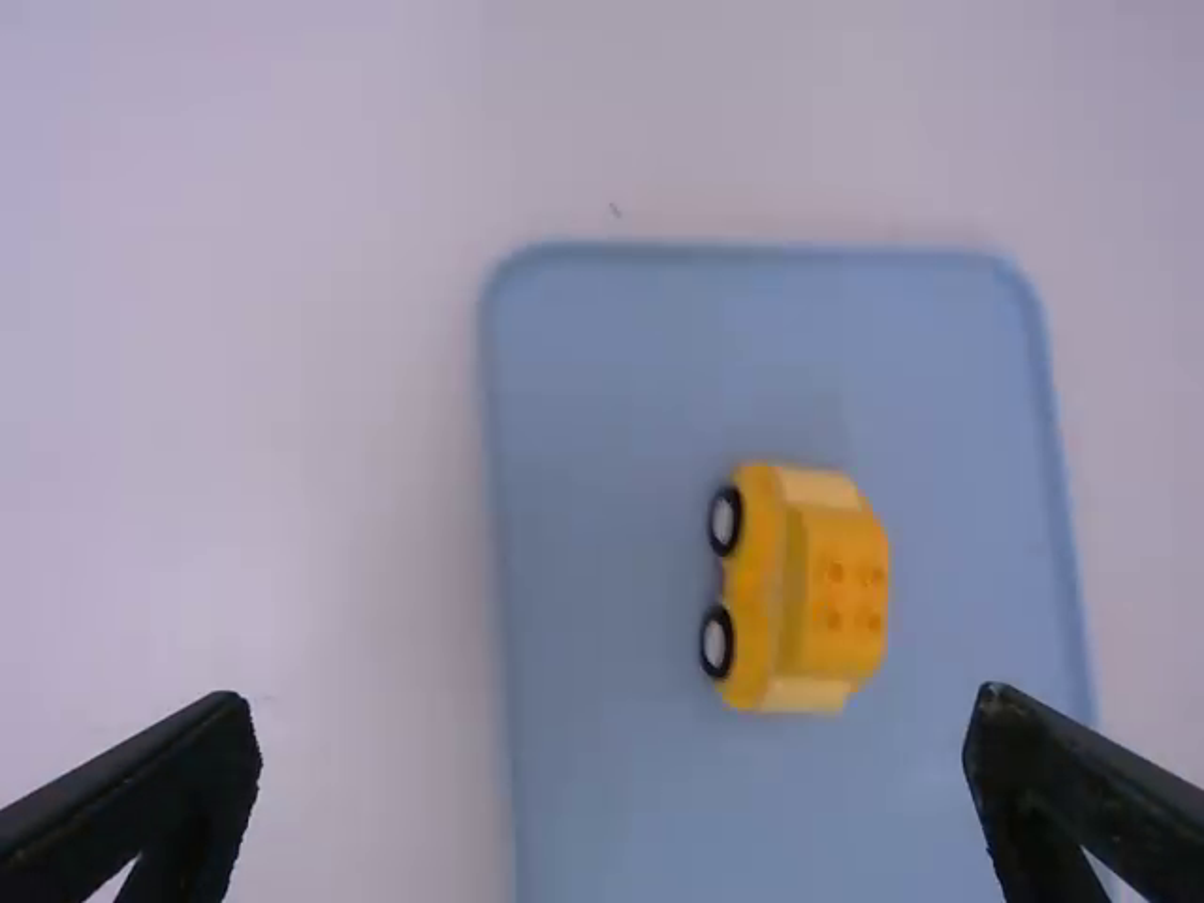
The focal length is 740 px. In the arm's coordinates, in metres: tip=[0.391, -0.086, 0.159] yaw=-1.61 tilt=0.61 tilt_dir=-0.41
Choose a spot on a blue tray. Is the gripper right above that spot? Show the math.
Blue tray: pixel (612, 377)
Spot straight below the gripper: (485, 605)
Error right in the picture ≈ 0.051 m
Error up in the picture ≈ 0.091 m
Picture right, in the arm's axes = (cos(yaw), sin(yaw)) = (cos(-1.61), sin(-1.61)) = (-0.039, -0.999)
Picture up, in the arm's axes = (-sin(yaw), cos(yaw)) = (0.999, -0.039)
Move = error right × picture right + error up × picture up = 0.051 × (-0.039, -0.999) + 0.091 × (0.999, -0.039) = (0.089, -0.054) m
Target = tip + move = (0.391, -0.086) + (0.089, -0.054) = (0.480, -0.140) m
Distance to move = √(0.089² + (-0.054)²) = 0.104 m
Lined up (within 0.02 m)? 0.104 ≥ 0.02, so no
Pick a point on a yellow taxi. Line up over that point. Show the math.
Yellow taxi: pixel (813, 593)
Spot straight below the gripper: (485, 605)
Error right in the picture ≈ 0.107 m
Error up in the picture ≈ 0.005 m
Picture right, in the arm's axes = (cos(yaw), sin(yaw)) = (cos(-1.61), sin(-1.61)) = (-0.039, -0.999)
Picture up, in the arm's axes = (-sin(yaw), cos(yaw)) = (0.999, -0.039)
Move = error right × picture right + error up × picture up = 0.107 × (-0.039, -0.999) + 0.005 × (0.999, -0.039) = (0.001, -0.107) m
Target = tip + move = (0.391, -0.086) + (0.001, -0.107) = (0.392, -0.193) m
Distance to move = √(0.001² + (-0.107)²) = 0.107 m
Already lined up (within 0.02 m)? 0.107 ≥ 0.02, so no
